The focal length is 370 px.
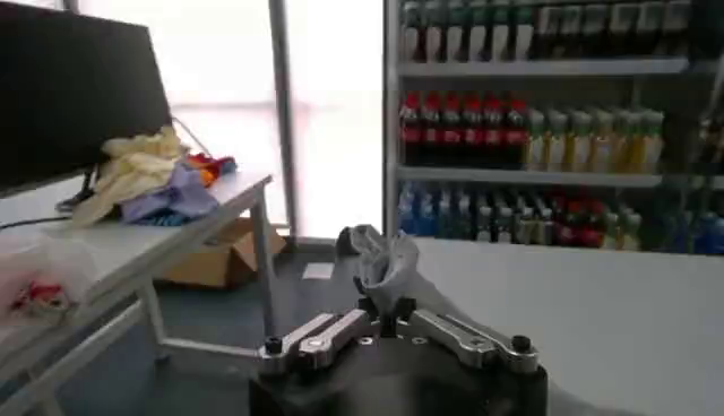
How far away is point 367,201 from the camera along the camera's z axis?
2127 mm

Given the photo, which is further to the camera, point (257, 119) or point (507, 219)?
point (257, 119)

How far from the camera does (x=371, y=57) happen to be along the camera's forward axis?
187.3cm

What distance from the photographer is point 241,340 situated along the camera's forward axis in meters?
1.540

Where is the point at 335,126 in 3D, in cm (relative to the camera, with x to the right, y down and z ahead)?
(-15.0, -46.9, 201.8)

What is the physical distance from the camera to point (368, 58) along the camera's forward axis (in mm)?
1877

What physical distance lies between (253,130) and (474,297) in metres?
1.899

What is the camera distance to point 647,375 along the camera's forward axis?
35.9 cm

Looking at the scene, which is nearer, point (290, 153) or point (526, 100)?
point (526, 100)

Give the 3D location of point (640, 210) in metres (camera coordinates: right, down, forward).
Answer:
(1.002, -0.007, 1.334)

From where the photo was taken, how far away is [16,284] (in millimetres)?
459

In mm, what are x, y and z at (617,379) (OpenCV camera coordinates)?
(244, 160, 356)

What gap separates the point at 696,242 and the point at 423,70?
3.630ft

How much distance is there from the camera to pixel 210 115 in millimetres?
2145

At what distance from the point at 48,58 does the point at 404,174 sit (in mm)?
1026

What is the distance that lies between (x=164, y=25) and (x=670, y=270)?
7.852ft

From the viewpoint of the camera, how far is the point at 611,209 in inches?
53.85

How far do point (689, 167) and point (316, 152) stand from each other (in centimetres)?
159.3

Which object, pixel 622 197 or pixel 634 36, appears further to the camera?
pixel 622 197

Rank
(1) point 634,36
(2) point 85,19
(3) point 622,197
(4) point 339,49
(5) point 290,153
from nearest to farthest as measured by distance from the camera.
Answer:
1. (2) point 85,19
2. (1) point 634,36
3. (3) point 622,197
4. (4) point 339,49
5. (5) point 290,153

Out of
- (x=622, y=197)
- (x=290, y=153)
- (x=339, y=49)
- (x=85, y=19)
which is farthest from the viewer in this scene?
(x=290, y=153)

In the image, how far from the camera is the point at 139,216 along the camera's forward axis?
28.58 inches

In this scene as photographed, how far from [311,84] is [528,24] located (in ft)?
3.666
